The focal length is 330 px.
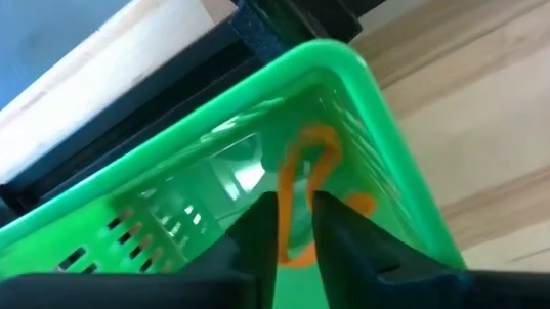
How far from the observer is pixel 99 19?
0.391 ft

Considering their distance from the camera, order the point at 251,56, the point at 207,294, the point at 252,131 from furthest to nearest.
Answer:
the point at 252,131 → the point at 251,56 → the point at 207,294

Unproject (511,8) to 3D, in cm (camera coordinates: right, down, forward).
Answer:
(7.0, -4.3, 9.7)

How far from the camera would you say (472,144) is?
0.11 m

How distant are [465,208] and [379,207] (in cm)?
3.2

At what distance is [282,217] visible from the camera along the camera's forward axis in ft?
0.40

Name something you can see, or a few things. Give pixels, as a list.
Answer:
- orange band (299, 190)

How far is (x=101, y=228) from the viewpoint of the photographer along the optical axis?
11.9 cm

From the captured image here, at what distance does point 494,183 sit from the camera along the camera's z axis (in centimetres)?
11.5

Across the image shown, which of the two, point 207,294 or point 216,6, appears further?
point 216,6

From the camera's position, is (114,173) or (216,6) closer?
(114,173)

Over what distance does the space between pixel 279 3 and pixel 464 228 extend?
103mm

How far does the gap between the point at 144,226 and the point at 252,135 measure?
2.36 inches

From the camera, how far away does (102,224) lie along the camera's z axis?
0.12m

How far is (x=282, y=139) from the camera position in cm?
11.7

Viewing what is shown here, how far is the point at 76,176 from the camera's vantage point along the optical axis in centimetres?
12.1

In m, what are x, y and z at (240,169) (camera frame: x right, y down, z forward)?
(-0.013, 0.006, 0.124)

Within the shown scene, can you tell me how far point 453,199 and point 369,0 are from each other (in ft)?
0.24
